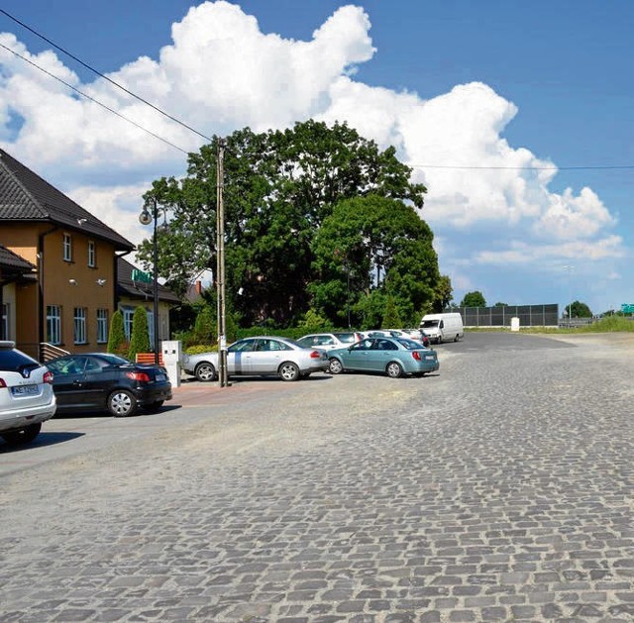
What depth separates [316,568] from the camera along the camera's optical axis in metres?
5.32

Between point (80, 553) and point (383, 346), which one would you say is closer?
point (80, 553)

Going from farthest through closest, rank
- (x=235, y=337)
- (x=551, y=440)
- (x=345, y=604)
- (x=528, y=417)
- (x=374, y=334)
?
1. (x=235, y=337)
2. (x=374, y=334)
3. (x=528, y=417)
4. (x=551, y=440)
5. (x=345, y=604)

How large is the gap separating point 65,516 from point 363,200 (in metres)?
48.2

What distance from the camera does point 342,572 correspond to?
5188mm

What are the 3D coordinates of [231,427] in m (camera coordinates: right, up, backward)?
(-1.57, -2.12, -13.92)

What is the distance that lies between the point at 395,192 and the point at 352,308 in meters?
10.7

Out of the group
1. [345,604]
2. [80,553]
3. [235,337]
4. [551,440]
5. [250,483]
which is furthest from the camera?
[235,337]

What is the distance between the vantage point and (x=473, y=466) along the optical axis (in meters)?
9.19

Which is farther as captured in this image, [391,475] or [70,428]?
[70,428]

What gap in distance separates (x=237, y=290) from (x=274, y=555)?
48.9 metres

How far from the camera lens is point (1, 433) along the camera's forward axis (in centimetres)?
1204

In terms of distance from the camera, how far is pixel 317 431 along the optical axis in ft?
42.8

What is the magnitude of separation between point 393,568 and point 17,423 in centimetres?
830

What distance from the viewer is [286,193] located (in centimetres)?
5362

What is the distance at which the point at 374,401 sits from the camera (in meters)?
18.5

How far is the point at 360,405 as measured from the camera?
57.7 ft

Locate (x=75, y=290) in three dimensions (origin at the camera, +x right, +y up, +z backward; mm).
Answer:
(-10848, 936, -34156)

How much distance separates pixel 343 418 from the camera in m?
15.0

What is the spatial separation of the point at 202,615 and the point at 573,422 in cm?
1012

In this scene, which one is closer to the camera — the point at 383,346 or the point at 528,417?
the point at 528,417

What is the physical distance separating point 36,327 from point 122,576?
27343 mm

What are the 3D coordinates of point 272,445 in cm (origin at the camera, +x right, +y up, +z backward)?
(-67, -202, -1146)
